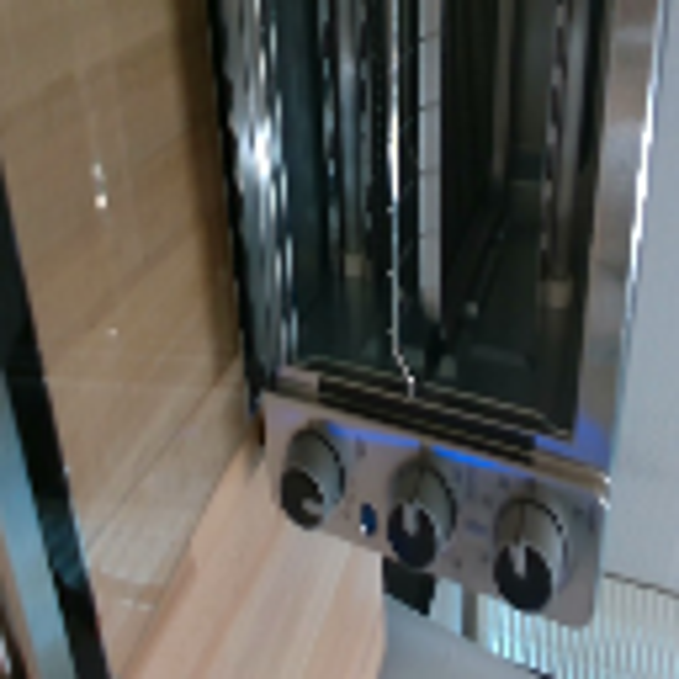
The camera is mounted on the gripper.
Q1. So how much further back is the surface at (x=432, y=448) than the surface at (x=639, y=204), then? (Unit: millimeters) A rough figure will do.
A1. About 70 mm

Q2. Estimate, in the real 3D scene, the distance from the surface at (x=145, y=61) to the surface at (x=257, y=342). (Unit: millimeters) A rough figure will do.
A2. About 129 mm

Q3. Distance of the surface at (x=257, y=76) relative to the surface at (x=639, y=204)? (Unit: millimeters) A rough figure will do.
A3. About 184 mm

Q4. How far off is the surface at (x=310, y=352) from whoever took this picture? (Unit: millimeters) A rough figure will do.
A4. About 385 mm

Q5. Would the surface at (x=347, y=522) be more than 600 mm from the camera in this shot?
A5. Nope

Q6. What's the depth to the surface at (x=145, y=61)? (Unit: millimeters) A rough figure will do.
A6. About 294 mm

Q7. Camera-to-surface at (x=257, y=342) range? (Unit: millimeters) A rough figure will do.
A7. About 372 mm

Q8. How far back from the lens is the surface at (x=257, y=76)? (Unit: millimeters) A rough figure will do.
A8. About 330 mm

